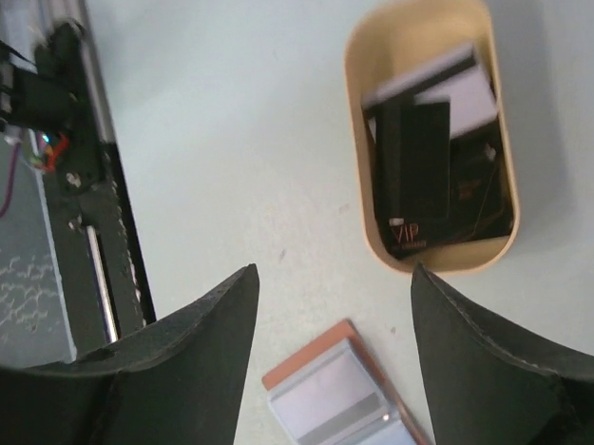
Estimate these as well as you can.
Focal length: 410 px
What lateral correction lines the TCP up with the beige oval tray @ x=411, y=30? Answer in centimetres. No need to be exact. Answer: Right: 6 cm.
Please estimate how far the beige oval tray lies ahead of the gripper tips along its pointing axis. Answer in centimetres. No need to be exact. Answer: 23 cm.
